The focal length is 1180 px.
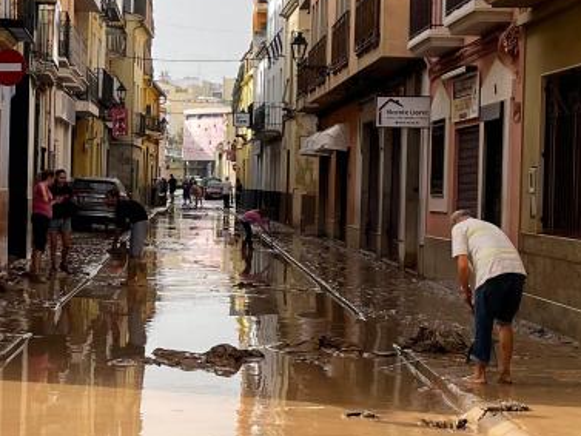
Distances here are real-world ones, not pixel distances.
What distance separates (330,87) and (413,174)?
267 inches

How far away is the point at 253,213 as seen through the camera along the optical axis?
987 inches

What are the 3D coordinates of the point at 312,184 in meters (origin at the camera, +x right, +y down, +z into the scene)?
(0.74, -1.22, 42.72)

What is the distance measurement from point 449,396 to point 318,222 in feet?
96.2

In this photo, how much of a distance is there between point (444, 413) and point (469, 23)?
875 centimetres

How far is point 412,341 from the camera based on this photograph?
12.9m

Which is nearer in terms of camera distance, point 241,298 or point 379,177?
point 241,298

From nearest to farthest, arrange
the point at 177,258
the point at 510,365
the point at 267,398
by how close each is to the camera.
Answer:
1. the point at 267,398
2. the point at 510,365
3. the point at 177,258

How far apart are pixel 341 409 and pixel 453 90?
11992 millimetres

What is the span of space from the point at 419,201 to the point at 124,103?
36.2m

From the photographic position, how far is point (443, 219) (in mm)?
21280

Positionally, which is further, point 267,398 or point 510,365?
point 510,365

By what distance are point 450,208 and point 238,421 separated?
1261 centimetres

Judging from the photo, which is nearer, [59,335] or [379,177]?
[59,335]

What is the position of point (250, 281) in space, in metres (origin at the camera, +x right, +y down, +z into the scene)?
(-0.70, 1.09, 20.47)

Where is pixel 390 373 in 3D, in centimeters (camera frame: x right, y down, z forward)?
(92, 145, 1132)

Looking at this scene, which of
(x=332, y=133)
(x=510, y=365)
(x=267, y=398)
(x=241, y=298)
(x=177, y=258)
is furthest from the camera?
(x=332, y=133)

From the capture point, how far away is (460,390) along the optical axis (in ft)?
33.0

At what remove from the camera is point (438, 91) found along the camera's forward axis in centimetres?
2160

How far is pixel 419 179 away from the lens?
23.6 metres

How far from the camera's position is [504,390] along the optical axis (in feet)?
33.3

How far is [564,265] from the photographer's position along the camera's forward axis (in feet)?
44.8

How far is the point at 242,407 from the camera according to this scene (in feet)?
30.0
